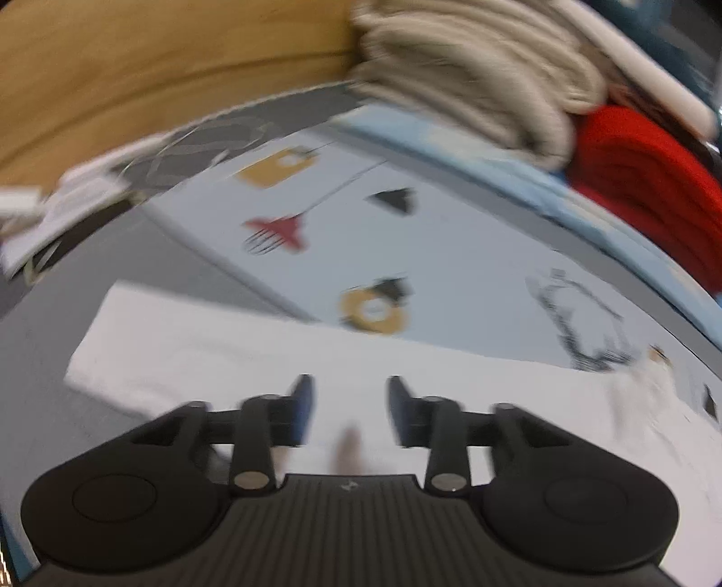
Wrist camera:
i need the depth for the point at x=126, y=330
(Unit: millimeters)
about 242 mm

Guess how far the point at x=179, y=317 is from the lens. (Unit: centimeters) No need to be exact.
about 26 cm

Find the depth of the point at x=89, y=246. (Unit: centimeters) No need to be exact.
about 29 cm

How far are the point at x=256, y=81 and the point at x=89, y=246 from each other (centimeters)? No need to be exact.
about 49 cm

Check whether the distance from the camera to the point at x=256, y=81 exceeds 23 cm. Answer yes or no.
yes

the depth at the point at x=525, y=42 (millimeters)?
about 472 mm

